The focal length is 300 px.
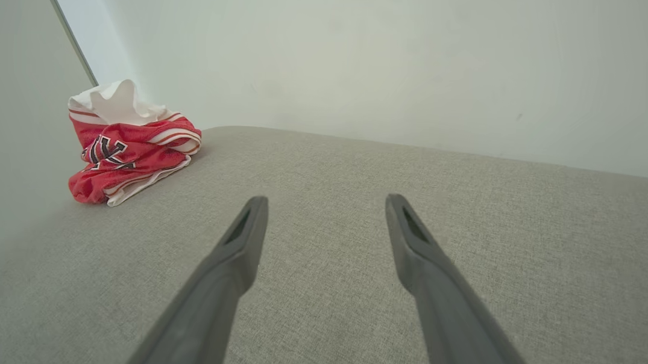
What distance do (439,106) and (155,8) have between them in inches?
31.33

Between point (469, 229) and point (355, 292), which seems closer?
point (355, 292)

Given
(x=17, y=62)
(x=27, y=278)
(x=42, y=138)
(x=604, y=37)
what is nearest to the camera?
(x=27, y=278)

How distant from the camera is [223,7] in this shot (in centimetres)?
68.1

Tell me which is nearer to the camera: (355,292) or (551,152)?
(355,292)

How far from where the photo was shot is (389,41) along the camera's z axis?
0.509 metres

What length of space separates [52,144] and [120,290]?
925 mm

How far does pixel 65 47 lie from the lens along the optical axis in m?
0.882

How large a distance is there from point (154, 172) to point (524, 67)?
0.543 m

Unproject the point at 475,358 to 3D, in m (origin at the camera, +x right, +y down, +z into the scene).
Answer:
(0.031, 0.036, 0.056)

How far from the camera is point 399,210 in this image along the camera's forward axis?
0.100 metres

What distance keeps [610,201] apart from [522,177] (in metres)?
0.073

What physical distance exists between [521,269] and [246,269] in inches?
7.72

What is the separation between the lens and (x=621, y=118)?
1.228 ft

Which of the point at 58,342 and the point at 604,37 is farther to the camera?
the point at 604,37

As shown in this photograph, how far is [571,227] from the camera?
21.9 centimetres

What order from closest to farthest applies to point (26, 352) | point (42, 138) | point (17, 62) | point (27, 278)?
point (26, 352)
point (27, 278)
point (17, 62)
point (42, 138)

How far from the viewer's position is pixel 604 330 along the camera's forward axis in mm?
151

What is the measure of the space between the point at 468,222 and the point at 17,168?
1161 mm

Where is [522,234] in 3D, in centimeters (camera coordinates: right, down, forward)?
(15.5, 4.1, 22.1)

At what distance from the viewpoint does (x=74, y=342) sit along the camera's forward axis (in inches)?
8.74

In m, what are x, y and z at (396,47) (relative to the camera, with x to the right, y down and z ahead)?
(0.124, -0.229, 0.506)

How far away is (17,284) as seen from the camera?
29.7 cm
